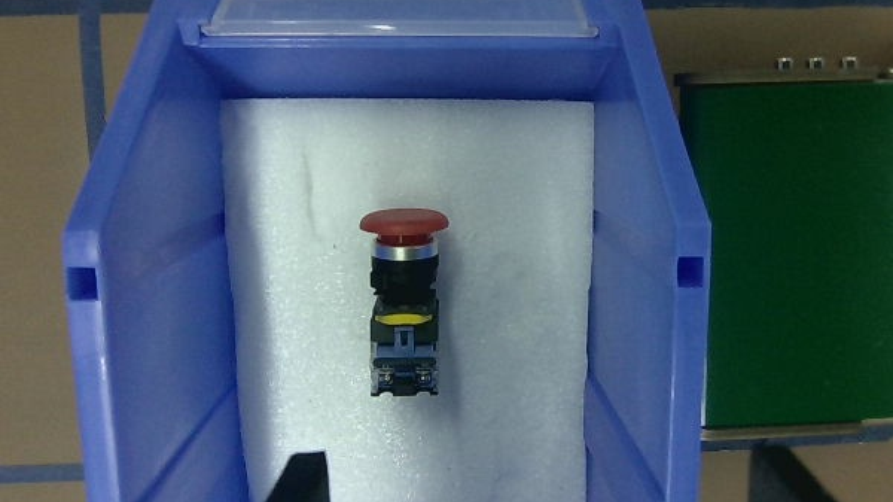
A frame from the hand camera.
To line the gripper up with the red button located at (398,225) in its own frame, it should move 0.047 m left and 0.041 m up.
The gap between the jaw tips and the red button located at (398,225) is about 0.140 m.
